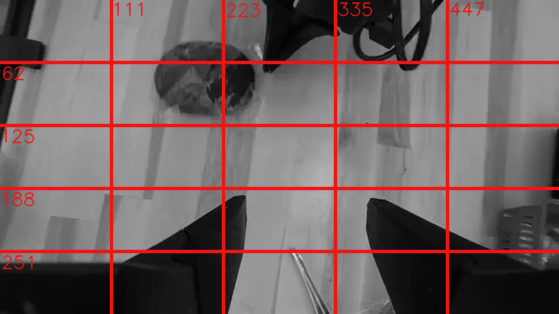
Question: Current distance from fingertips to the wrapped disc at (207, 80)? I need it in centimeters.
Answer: 20.7 cm

